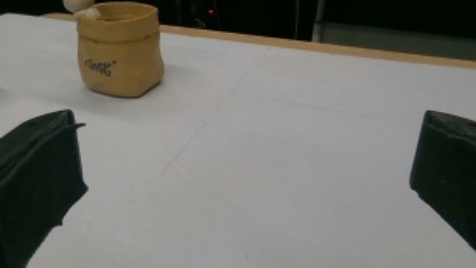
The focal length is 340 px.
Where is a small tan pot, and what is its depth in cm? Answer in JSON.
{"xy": [120, 59], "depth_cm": 30.9}
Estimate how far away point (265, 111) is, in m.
0.31
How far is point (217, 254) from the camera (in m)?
0.18
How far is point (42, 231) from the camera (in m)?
0.08
